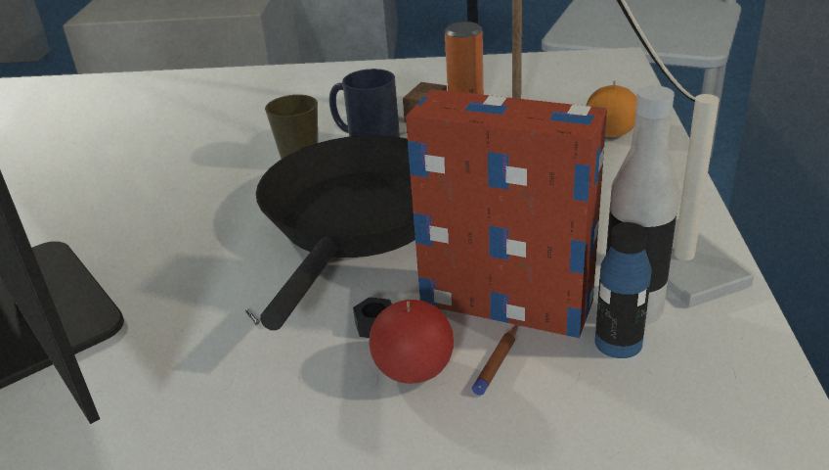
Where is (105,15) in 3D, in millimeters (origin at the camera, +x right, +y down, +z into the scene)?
(-961, -682, 2503)

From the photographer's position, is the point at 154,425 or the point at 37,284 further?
the point at 154,425

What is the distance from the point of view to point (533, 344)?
77.3 centimetres

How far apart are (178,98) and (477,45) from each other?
20.43 inches

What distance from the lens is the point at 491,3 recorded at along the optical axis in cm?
368.3

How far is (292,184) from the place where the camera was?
102.7 cm

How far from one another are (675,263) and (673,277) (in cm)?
2.4

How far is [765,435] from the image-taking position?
2.173 feet

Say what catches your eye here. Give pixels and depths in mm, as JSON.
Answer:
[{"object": "bottle", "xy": [649, 189], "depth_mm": 705}]

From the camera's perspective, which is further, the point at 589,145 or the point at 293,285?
the point at 293,285

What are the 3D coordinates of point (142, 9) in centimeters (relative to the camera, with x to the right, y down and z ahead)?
(-85.4, -70.7, 252.8)

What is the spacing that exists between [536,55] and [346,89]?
0.46 meters

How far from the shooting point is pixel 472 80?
1145 millimetres

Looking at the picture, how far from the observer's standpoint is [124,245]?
0.97m

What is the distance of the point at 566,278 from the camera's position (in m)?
0.74

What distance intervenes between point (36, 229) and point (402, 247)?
0.47 m

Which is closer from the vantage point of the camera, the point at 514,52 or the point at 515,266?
the point at 515,266

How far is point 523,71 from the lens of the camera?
4.335ft
